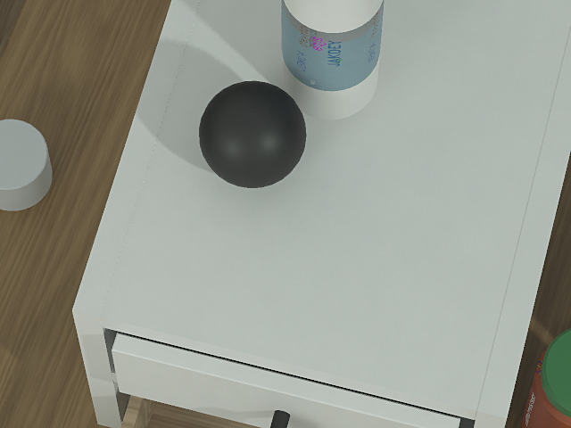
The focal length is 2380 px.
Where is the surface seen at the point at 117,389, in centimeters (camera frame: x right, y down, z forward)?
(-11.0, 11.4, 155.4)

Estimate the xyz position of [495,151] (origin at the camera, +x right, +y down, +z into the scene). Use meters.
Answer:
(0.129, -0.039, 1.468)

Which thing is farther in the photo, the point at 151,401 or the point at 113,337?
the point at 151,401

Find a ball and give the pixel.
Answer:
[252, 134]

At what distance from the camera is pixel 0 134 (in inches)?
65.63

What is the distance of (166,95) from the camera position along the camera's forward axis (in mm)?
1483

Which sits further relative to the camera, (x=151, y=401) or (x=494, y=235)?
(x=151, y=401)

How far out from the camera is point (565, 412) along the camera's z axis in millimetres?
1498

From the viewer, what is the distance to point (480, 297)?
1.430m

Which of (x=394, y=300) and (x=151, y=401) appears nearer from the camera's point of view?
(x=394, y=300)

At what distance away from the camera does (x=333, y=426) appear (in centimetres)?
145.9

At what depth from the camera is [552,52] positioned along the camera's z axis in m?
1.496

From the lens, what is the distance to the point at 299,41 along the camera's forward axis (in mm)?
1396

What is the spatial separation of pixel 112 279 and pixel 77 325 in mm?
38

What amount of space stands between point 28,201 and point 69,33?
0.141m

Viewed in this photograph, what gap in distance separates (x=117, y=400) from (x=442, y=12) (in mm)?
332

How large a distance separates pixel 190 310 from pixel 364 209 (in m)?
0.124

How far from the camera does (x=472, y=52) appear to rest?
1.495 m
